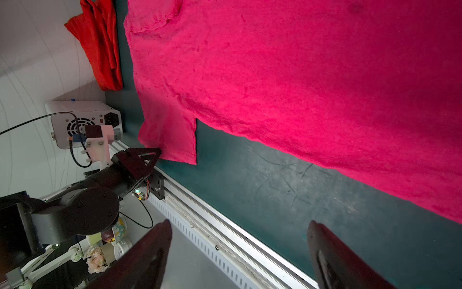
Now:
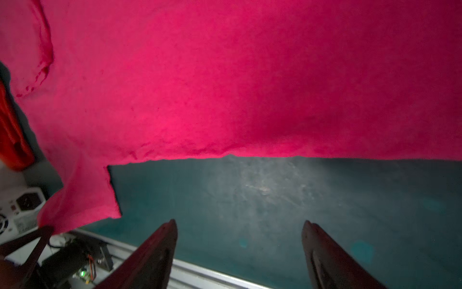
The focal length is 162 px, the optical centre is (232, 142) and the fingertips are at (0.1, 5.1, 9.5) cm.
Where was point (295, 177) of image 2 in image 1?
[391, 214]
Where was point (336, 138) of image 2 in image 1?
out of view
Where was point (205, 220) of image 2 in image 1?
[274, 204]
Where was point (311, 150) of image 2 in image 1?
[431, 203]
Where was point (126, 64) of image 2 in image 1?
[258, 49]
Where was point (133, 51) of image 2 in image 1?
[272, 41]
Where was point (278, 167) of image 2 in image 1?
[378, 199]
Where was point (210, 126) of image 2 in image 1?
[324, 137]
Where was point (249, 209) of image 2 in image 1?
[327, 217]
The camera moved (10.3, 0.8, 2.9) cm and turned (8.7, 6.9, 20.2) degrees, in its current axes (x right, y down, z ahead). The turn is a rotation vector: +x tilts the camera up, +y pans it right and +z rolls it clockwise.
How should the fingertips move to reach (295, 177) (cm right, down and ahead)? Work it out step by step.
Same point in image 1: (391, 214)
Lens distortion: small
Without the rotation = (391, 214) rotated by (-8.7, -6.9, -20.2) degrees = (381, 180)
Parallax in x = 381 − 295 = 86 px
Pixels from centre = 381 − 232 = 149 px
Depth = (focal length × move right − pixels from centre × move ahead) ÷ parallax = (162 × 10.3 − 149 × 2.9) ÷ 86 = (1668.6 − 432.1) ÷ 86 = 1236.5 ÷ 86 = 14.4 cm
Right of the camera ≈ 5.6 cm
Down from the camera ≈ 2.9 cm
Offset = (right, down, depth) − fingertips = (5.6, 2.9, 14.4) − (0.1, 5.1, 9.5) = (5.5, -2.2, 4.9) cm
Is that point where the fingertips would close? no
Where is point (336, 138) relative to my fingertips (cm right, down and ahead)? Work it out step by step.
Same point in image 1: out of view, so can't triangulate
Depth ≈ 12.5 cm
Right of the camera = (x − centre x) × depth ÷ focal length = (336 − 232) × 12.5 ÷ 162 = 8.0 cm
Down from the camera = (y − centre y) × depth ÷ focal length = (138 − 142) × 12.5 ÷ 162 = -0.3 cm
Offset = (right, down, depth) − fingertips = (8.0, -0.3, 12.5) − (0.1, 5.1, 9.5) = (7.9, -5.4, 3.0) cm
Is that point where the fingertips would close? no
